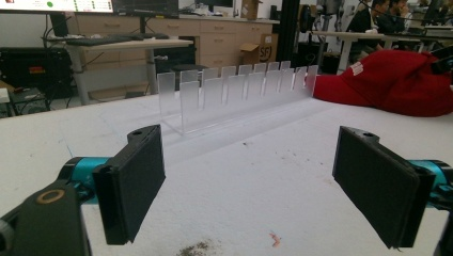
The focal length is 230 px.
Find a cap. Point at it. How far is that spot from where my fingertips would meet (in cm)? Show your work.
Where the fingertips would meet: at (246, 143), depth ≈ 11.4 cm
Cap: at (395, 80), depth ≈ 40.7 cm
Ahead = object depth − fingertip depth = 40.7 − 11.4 = 29.3 cm
Right of the fingertips ≈ 29.0 cm
Down from the fingertips ≈ -9.2 cm
Total distance = √(ahead² + right² + down²) = √(29.3² + 29.0² + (-9.2)²) = 42.2 cm
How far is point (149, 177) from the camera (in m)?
0.086
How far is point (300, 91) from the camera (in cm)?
43.7
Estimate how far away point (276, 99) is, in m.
0.398
